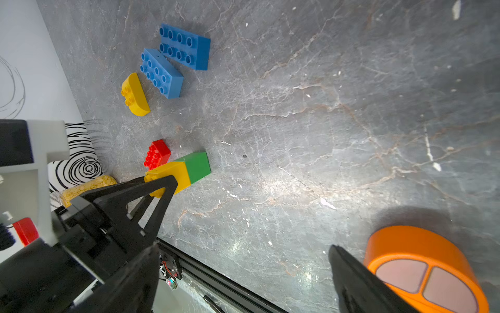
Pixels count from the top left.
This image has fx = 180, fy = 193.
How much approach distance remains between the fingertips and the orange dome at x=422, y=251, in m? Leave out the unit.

0.02

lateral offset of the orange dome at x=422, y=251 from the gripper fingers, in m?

0.12 right

